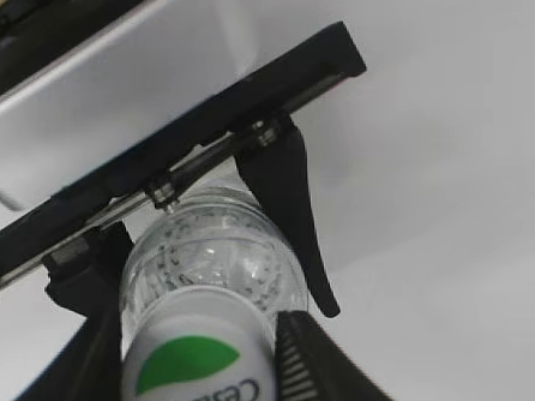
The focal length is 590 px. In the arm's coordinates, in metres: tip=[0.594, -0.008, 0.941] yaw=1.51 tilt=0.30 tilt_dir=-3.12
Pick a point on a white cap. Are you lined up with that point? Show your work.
White cap: at (199, 383)
Going straight down, the gripper lands at: (201, 356)
Gap right in the image ≈ 0.000 m
Gap up in the image ≈ 0.000 m
Image right, in the arm's axes = (cos(yaw), sin(yaw)) = (cos(1.51), sin(1.51)) = (0.061, 0.998)
Image up, in the arm's axes = (-sin(yaw), cos(yaw)) = (-0.998, 0.061)
Move = gap right × image right + gap up × image up = 0.000 × (0.061, 0.998) + 0.000 × (-0.998, 0.061) = (0.000, 0.000) m
Target = tip + move = (0.594, -0.008) + (0.000, 0.000) = (0.594, -0.008) m
Distance to move = √(0.000² + 0.000²) = 0.000 m
Lined up (within 0.02 m)? 0.000 < 0.02, so yes
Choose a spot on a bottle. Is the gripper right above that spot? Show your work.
Bottle: at (212, 271)
Going straight down, the gripper lands at: (201, 356)
Gap right in the image ≈ 0.003 m
Gap up in the image ≈ 0.009 m
Image right, in the arm's axes = (cos(yaw), sin(yaw)) = (cos(1.51), sin(1.51)) = (0.061, 0.998)
Image up, in the arm's axes = (-sin(yaw), cos(yaw)) = (-0.998, 0.061)
Move = gap right × image right + gap up × image up = 0.003 × (0.061, 0.998) + 0.009 × (-0.998, 0.061) = (-0.009, 0.004) m
Target = tip + move = (0.594, -0.008) + (-0.009, 0.004) = (0.585, -0.004) m
Distance to move = √((-0.009)² + 0.004²) = 0.010 m
Lined up (within 0.02 m)? 0.010 < 0.02, so yes
